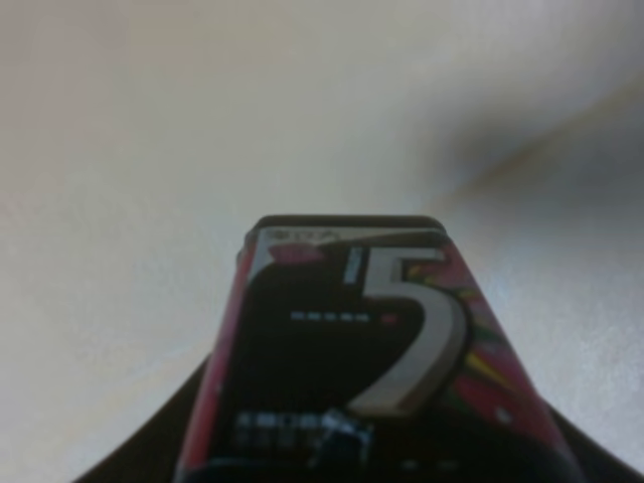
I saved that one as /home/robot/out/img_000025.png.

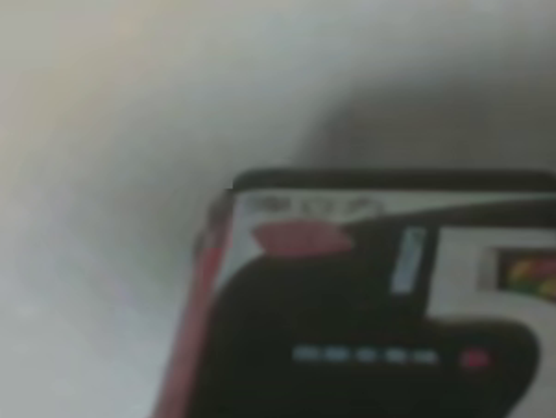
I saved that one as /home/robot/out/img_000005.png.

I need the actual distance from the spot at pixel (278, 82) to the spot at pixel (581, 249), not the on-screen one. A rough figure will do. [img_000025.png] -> About 14 cm
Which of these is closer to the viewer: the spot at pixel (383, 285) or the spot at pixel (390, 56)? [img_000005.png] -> The spot at pixel (383, 285)
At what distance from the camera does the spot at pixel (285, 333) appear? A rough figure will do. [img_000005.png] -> About 9 cm
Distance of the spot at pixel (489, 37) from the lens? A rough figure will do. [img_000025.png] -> About 24 cm
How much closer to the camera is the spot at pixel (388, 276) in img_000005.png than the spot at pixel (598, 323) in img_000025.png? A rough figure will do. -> 15 cm
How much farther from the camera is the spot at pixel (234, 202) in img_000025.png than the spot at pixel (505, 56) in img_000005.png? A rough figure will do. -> 14 cm
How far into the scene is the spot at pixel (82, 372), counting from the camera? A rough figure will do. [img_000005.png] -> About 14 cm
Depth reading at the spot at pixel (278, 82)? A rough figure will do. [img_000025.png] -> About 25 cm
